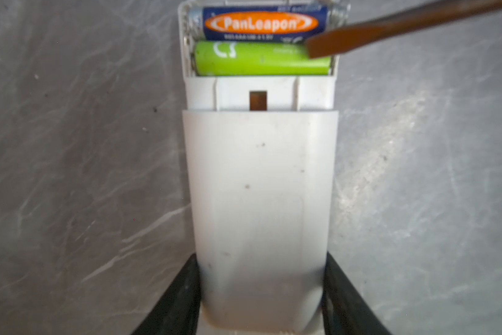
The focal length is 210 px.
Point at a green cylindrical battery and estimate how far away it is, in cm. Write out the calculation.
Location: (224, 57)
Edge pixels: (194, 58), (330, 58)
Apparent size = 330 − 194 = 136 px
Actual size ≈ 4.4 cm
Distance from the camera = focal length × actual size ÷ apparent size = 210 × 4.4 ÷ 136 = 6.8 cm
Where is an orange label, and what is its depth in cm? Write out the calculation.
Location: (248, 22)
Edge pixels: (205, 22), (318, 22)
Apparent size = 318 − 205 = 113 px
Actual size ≈ 3.5 cm
Distance from the camera = focal length × actual size ÷ apparent size = 210 × 3.5 ÷ 113 = 6.5 cm
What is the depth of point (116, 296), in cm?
11.7
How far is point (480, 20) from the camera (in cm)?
6.9
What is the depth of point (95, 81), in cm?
8.9
